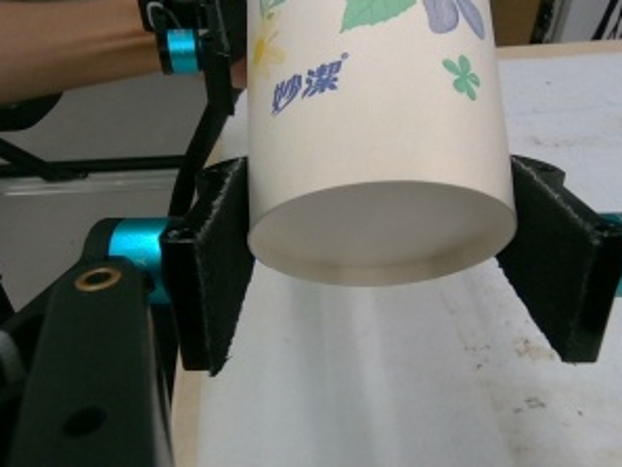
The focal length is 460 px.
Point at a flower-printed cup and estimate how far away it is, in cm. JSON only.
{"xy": [384, 206], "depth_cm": 8.3}
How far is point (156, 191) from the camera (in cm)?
128.8
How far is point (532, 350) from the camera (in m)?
0.24
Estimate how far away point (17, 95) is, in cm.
35.6
